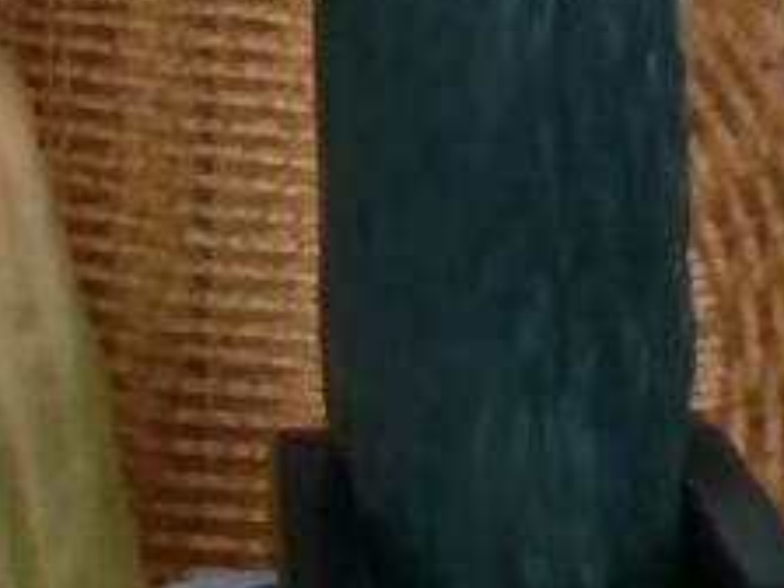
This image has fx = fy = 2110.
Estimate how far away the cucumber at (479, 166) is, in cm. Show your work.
Physical size ≈ 2.8 cm
Edge pixels: (323, 179), (689, 149)
Size in pixels = √((689 − 323)² + (179 − 149)²) = 367 px
Distance from the camera = focal length × physical size ÷ size in pixels = 2110 × 2.8 ÷ 367 = 16.1 cm
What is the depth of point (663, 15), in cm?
16.0
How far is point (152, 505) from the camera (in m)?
0.35
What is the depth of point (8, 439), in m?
0.30
